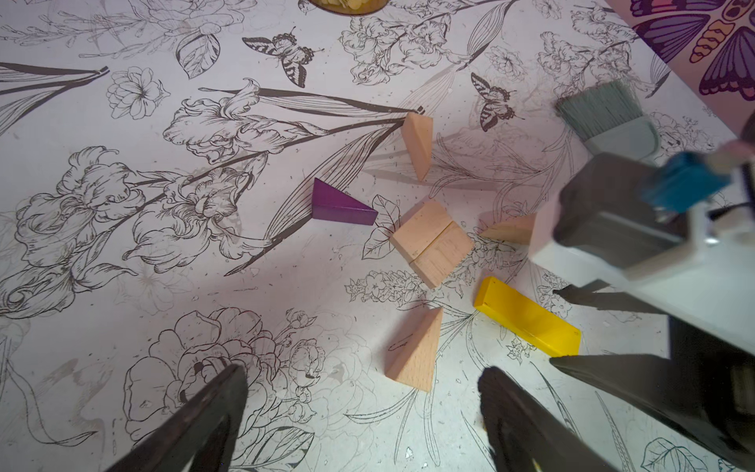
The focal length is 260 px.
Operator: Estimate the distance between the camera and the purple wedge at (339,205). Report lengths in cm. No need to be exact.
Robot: 23
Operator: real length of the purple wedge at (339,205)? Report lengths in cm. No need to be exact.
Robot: 6
